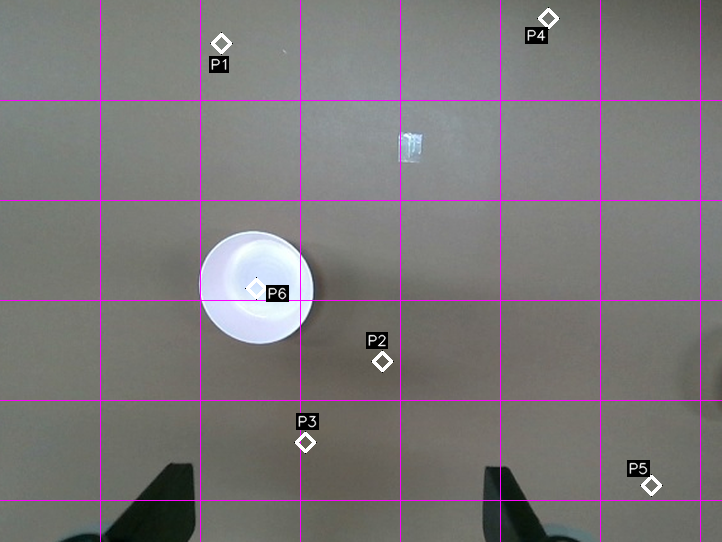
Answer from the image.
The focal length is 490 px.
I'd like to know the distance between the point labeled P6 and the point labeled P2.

Approximately 16.8 centimeters.

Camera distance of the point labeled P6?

About 56.0 centimeters.

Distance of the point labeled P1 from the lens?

51.5 centimeters from the camera.

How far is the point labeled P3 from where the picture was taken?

Close to 59.9 centimeters.

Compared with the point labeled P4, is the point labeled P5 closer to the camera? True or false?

False.

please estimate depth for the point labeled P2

The camera is 57.7 centimeters from the point labeled P2.

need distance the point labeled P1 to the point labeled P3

That's roughly 45.8 centimeters.

